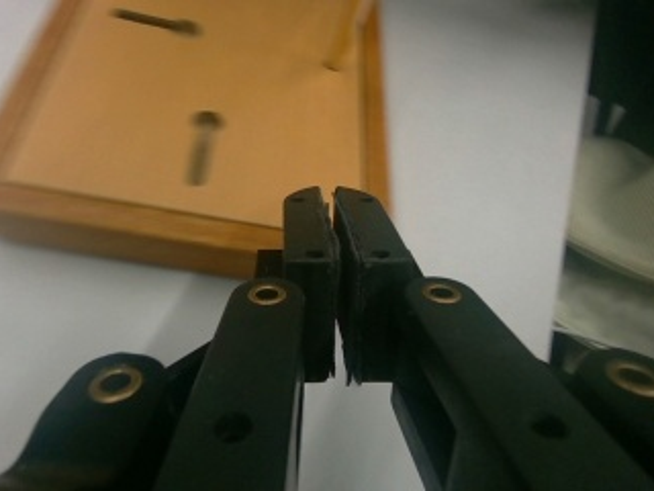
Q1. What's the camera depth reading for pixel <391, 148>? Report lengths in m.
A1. Approximately 0.199 metres.

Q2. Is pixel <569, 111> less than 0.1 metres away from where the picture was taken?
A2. No.

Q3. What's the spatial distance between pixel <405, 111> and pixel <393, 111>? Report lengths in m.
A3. Approximately 0.007 metres.

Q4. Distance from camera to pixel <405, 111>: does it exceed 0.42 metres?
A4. No.

